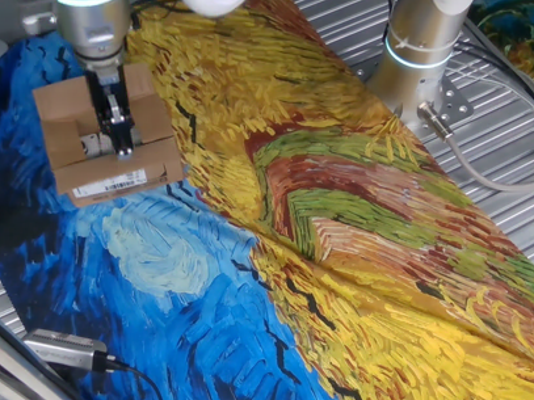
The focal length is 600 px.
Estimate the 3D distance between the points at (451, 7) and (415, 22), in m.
0.068
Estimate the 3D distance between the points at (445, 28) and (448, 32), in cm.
1.4
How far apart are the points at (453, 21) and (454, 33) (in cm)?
3.7
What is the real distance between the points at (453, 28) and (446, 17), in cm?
3.7
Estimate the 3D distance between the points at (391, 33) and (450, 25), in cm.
11.5
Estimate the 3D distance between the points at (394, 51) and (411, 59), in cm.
3.8
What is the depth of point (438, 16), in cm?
98.8
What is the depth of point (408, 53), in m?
1.076
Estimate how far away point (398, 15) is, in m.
1.047
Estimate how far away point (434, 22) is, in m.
1.002
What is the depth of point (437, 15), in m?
0.986
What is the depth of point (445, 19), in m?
0.993
